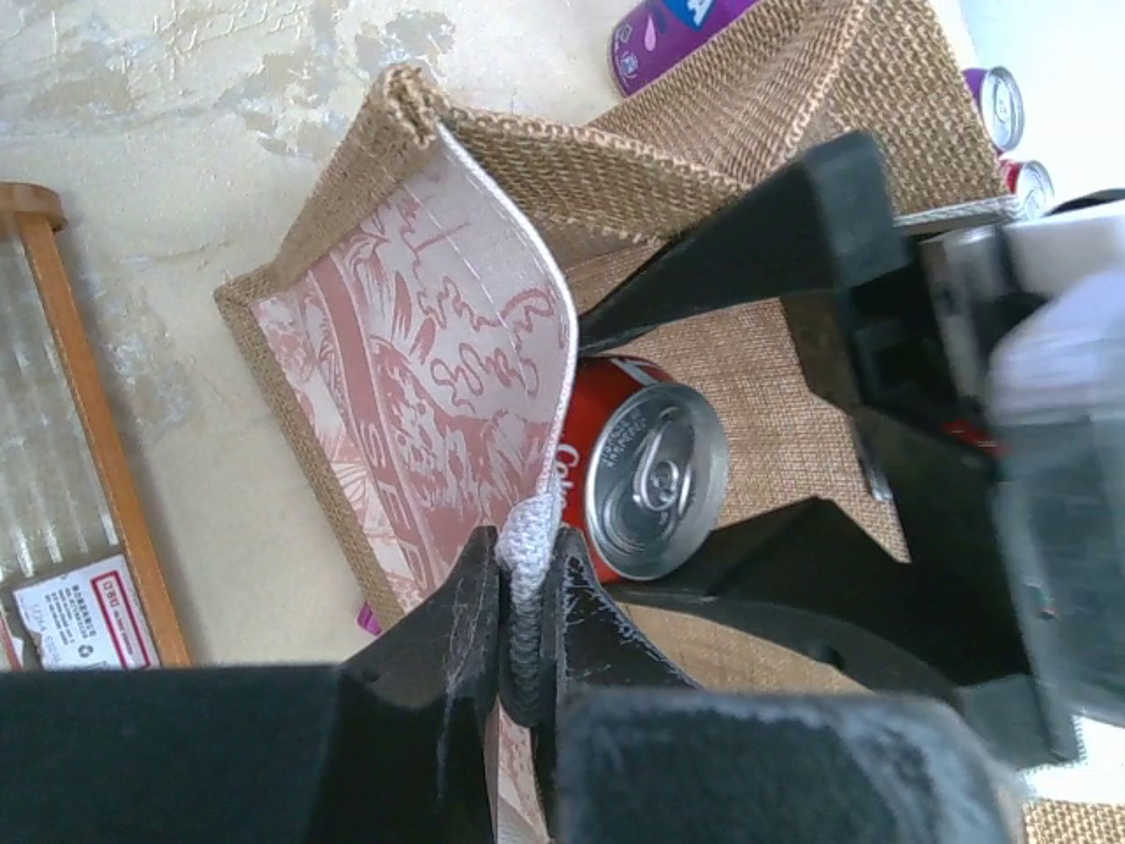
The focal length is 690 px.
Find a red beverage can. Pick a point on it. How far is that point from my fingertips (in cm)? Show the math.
Where the fingertips would meet: pixel (533, 543), depth ~ 14.8 cm
Red beverage can: pixel (642, 458), depth ~ 18.4 cm
Forward = object depth - fingertip depth = 18.4 - 14.8 = 3.6 cm
Right of the fingertips ~ 2.7 cm
Down from the fingertips ~ -1.7 cm
Straight-line distance = sqrt(forward**2 + right**2 + down**2) = sqrt(3.6**2 + 2.7**2 + (-1.7)**2) = 4.8 cm
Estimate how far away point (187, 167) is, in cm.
30.3
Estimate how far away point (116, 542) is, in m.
0.28
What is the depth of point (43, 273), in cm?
25.4
